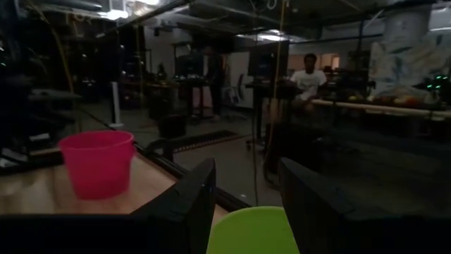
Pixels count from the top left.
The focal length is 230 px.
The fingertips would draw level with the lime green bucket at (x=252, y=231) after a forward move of 92 millimeters.
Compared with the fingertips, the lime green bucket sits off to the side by 16 millimeters right.
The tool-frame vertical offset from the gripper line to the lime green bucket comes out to 132 millimeters down.
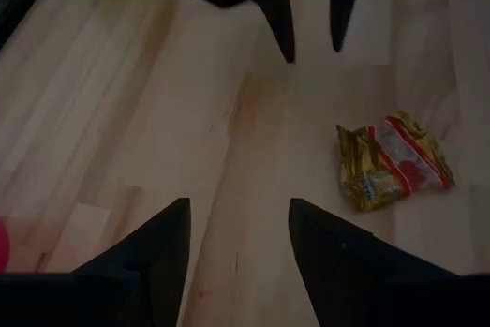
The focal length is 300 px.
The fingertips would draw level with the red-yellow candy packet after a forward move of 122 millimeters.
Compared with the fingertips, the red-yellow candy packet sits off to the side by 127 millimeters right.
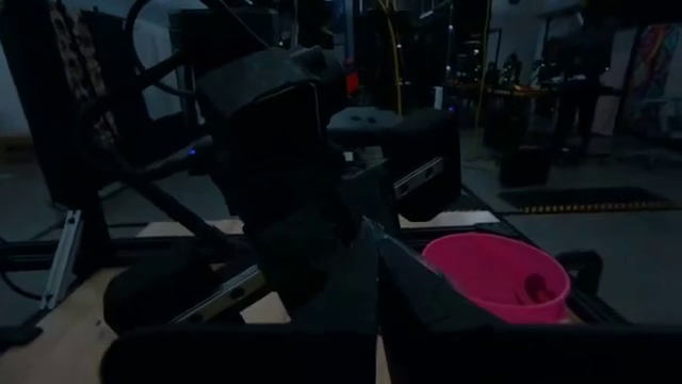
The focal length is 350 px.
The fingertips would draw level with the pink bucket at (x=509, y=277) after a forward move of 261 millimeters.
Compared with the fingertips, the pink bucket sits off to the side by 190 millimeters right.
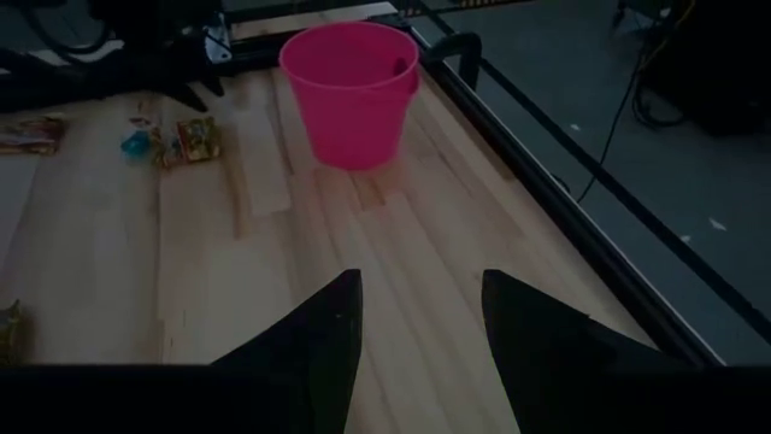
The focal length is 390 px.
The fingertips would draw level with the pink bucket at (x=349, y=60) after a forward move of 415 millimeters.
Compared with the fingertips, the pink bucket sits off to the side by 59 millimeters left.
